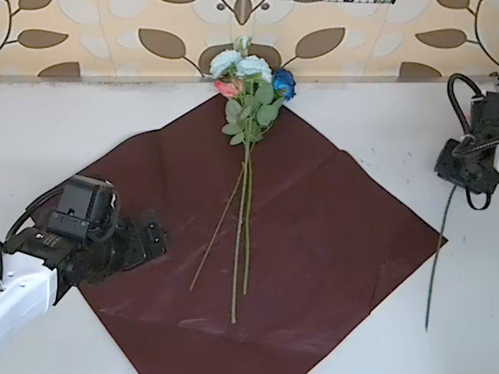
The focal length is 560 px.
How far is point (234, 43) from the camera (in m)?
1.194
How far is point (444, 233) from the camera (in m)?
0.991
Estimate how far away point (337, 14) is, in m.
1.137
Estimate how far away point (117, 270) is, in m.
0.782
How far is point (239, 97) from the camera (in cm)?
115.7
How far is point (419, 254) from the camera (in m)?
0.965
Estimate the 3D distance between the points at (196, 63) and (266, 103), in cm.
20.7
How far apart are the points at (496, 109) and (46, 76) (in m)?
0.893
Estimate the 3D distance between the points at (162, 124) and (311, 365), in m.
0.545
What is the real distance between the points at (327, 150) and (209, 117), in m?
0.247
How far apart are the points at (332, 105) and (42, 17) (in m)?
0.625
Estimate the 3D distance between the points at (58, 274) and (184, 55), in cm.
71.7
